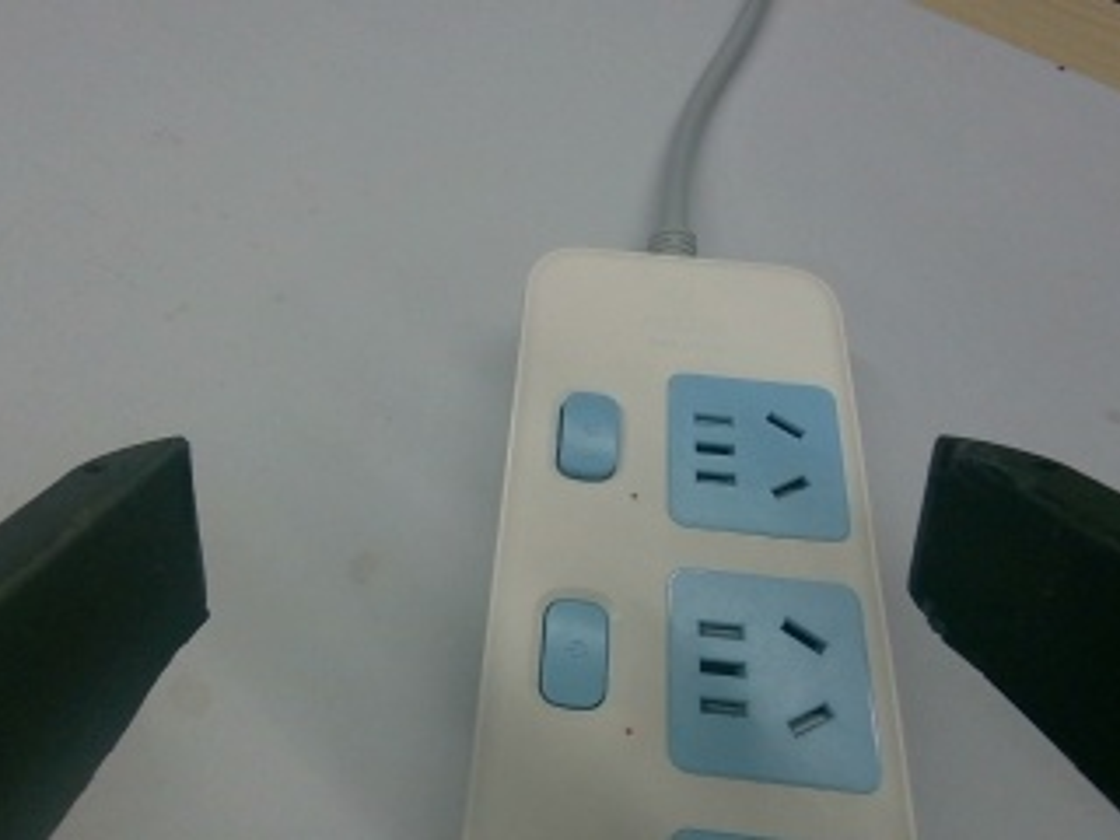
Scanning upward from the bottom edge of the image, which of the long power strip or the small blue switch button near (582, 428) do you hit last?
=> the small blue switch button
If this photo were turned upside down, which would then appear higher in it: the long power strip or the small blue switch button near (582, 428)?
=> the long power strip
